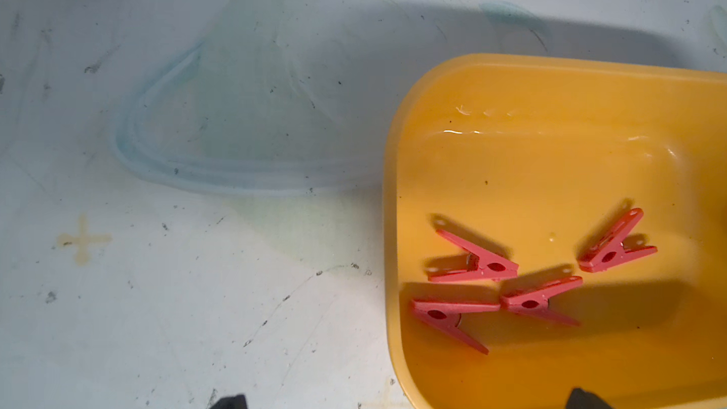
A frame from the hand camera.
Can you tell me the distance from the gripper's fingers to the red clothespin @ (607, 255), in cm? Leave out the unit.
19.5
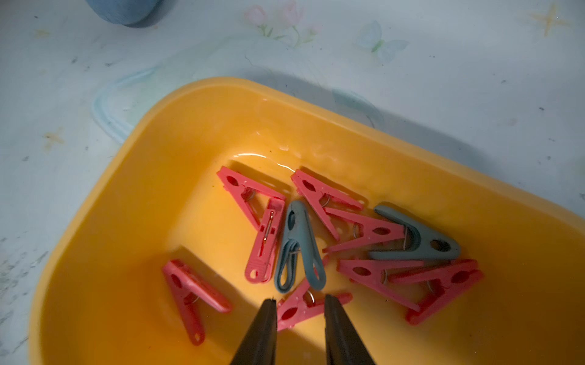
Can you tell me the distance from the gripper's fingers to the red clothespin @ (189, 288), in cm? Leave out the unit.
9.1
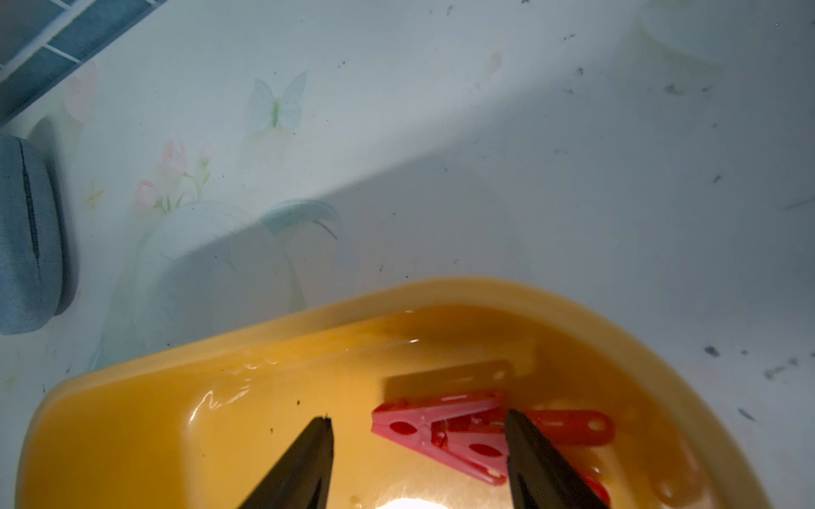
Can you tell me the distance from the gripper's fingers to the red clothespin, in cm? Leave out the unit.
2.5
